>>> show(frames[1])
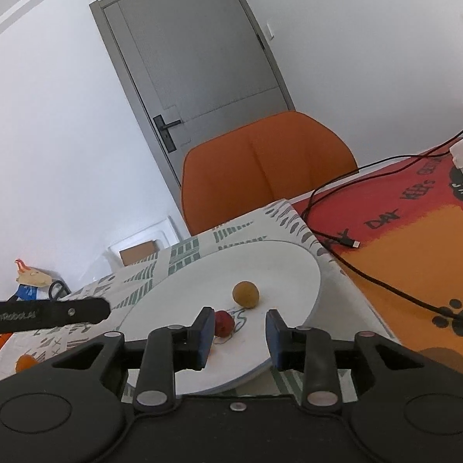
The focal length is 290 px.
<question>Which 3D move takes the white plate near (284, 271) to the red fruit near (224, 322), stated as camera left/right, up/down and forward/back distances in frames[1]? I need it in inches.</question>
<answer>left by 2.3 inches, down by 1.7 inches, back by 1.3 inches</answer>
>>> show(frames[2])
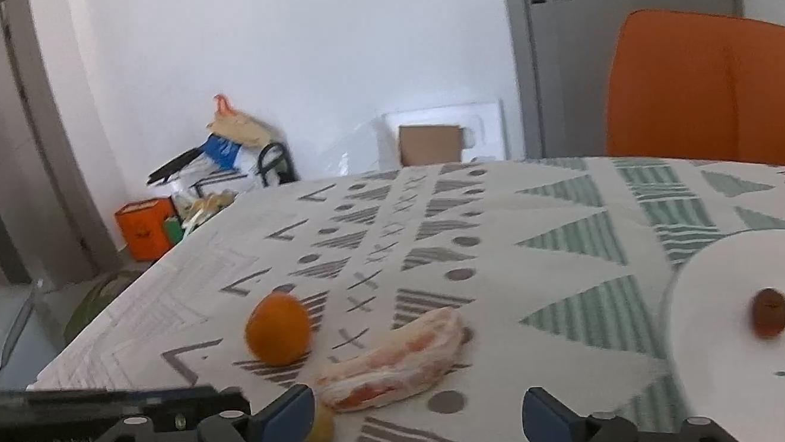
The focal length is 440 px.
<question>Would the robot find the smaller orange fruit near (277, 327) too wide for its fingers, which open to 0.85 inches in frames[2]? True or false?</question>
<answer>true</answer>
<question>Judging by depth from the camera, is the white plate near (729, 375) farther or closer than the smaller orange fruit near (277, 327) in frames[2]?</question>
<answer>closer</answer>
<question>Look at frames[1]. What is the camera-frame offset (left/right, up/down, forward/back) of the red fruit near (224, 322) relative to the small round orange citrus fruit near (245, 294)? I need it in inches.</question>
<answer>left by 0.8 inches, down by 0.8 inches, back by 1.1 inches</answer>
